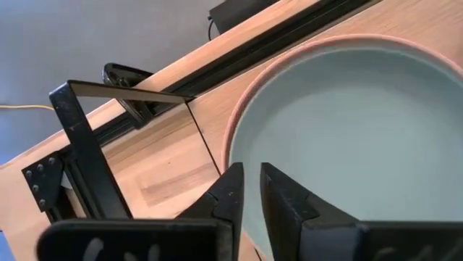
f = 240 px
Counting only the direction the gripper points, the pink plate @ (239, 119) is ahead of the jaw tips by 2.8 in.
